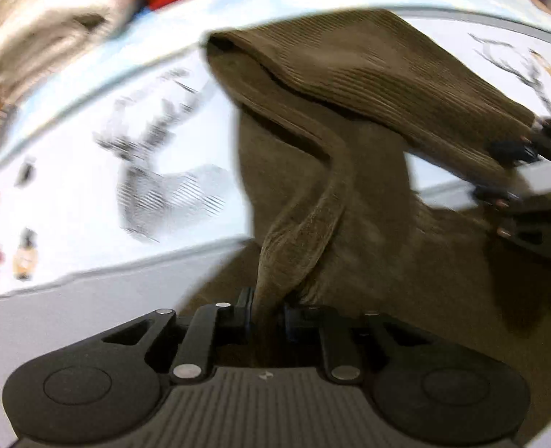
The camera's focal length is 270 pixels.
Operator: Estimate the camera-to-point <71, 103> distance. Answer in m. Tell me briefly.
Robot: 0.368 meters.
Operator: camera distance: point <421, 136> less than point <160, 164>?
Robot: Yes.
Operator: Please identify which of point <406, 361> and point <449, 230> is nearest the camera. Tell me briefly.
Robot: Point <406, 361> is nearer.
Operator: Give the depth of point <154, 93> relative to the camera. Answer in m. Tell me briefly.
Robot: That's 0.322 meters.
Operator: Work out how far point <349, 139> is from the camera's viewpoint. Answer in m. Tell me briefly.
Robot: I'd estimate 0.211 meters.
